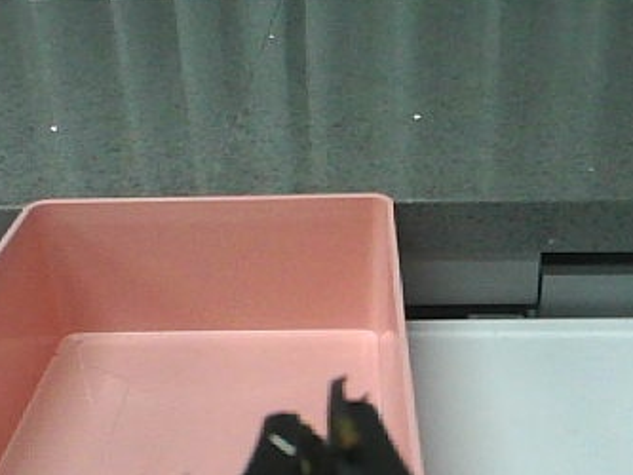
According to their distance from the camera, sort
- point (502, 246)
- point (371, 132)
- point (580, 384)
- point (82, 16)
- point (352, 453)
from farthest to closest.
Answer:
1. point (82, 16)
2. point (371, 132)
3. point (502, 246)
4. point (580, 384)
5. point (352, 453)

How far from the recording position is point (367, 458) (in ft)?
0.323

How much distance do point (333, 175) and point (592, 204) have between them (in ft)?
0.580

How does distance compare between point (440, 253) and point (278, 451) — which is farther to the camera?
point (440, 253)

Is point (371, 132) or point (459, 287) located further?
point (371, 132)

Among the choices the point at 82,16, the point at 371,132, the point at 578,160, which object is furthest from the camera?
the point at 82,16

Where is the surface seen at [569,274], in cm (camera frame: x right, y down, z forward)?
(17.5, 2.6, 65.0)

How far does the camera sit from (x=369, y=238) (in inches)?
24.26

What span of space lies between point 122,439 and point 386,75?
46.9 cm

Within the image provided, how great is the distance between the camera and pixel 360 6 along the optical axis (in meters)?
1.139

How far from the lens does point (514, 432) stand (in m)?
0.550

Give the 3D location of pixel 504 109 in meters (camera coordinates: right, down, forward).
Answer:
(0.158, -0.108, 0.786)

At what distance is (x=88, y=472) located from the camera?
0.524 metres

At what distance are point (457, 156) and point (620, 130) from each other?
0.139 metres

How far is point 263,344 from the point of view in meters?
0.635

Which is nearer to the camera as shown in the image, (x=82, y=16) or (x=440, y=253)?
(x=440, y=253)

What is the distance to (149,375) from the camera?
0.606 meters

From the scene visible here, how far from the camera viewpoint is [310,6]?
1146mm

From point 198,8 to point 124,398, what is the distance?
0.684 metres

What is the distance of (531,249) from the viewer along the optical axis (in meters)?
0.634

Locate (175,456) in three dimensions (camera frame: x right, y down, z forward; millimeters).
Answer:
(-80, 125, 535)

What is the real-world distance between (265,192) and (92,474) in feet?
0.724

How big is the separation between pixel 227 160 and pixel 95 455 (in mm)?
250
